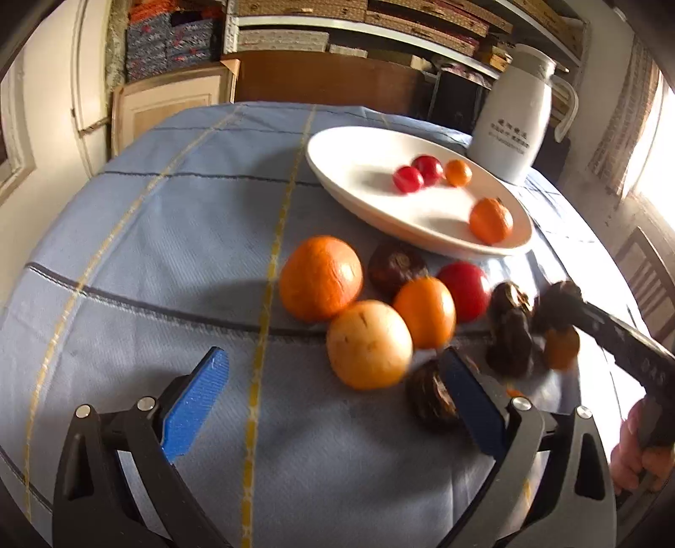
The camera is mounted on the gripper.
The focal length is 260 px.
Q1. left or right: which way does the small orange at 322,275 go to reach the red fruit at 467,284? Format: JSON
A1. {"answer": "right"}

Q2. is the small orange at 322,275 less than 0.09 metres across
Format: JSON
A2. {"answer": true}

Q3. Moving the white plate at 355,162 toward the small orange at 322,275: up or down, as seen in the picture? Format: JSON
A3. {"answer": "down"}

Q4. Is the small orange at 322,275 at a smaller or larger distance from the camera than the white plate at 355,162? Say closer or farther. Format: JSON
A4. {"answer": "closer"}

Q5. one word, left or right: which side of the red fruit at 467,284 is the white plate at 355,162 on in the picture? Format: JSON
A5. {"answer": "left"}

